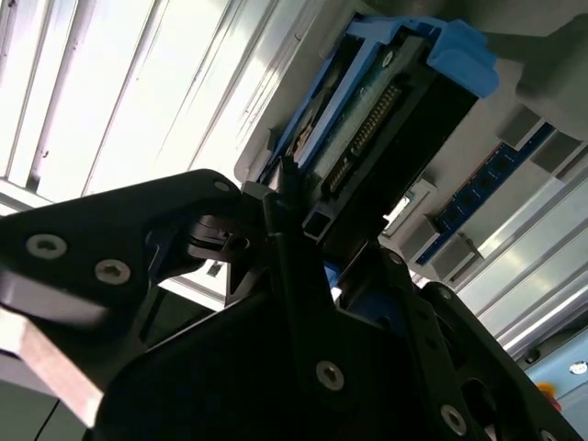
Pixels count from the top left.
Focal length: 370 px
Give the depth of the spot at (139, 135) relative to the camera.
About 26.7 centimetres.

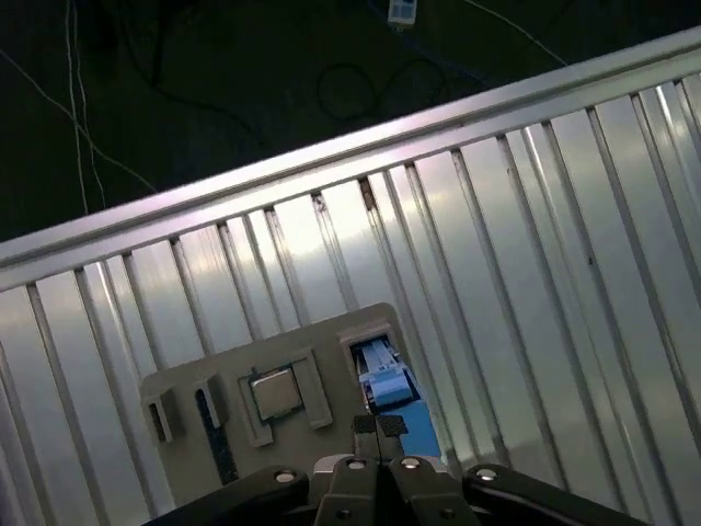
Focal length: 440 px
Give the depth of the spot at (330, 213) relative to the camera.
About 35.4 centimetres.

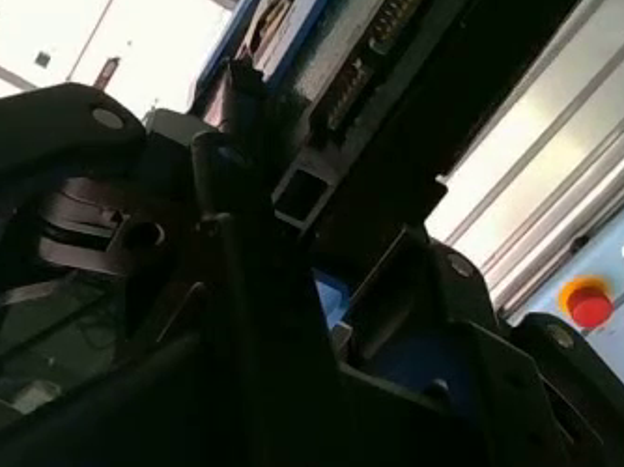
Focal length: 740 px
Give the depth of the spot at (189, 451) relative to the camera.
About 7.2 centimetres.

